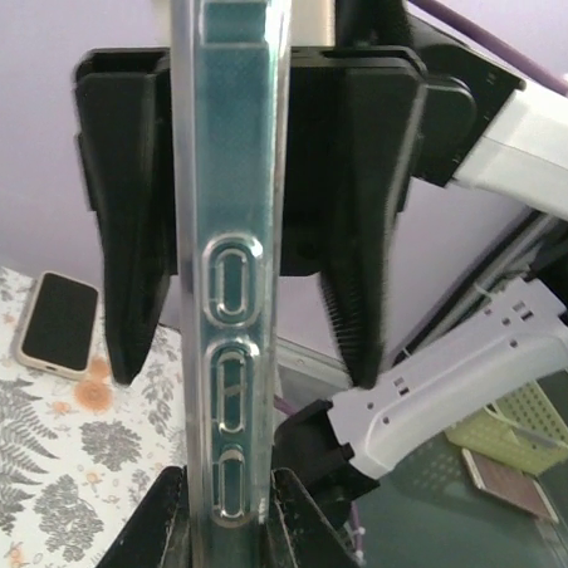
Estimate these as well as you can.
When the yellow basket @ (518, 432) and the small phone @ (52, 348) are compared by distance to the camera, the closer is the small phone.
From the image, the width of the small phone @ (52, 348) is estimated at 2.8 inches.
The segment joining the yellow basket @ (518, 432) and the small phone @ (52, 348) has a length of 26.4 inches.
